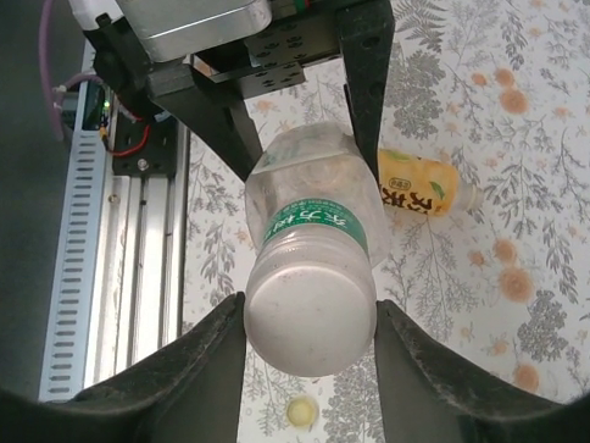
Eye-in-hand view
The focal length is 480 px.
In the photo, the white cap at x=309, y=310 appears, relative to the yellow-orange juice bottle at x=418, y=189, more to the left.
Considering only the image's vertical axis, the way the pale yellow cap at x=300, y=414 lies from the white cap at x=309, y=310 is down.
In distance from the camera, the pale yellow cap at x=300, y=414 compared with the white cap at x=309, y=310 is farther.
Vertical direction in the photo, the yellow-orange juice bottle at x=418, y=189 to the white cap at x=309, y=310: down.
